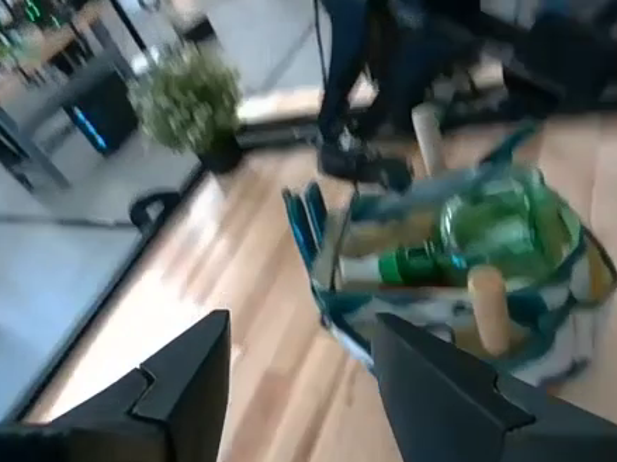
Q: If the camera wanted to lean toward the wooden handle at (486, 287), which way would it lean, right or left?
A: right
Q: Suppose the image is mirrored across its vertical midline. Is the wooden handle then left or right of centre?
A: left
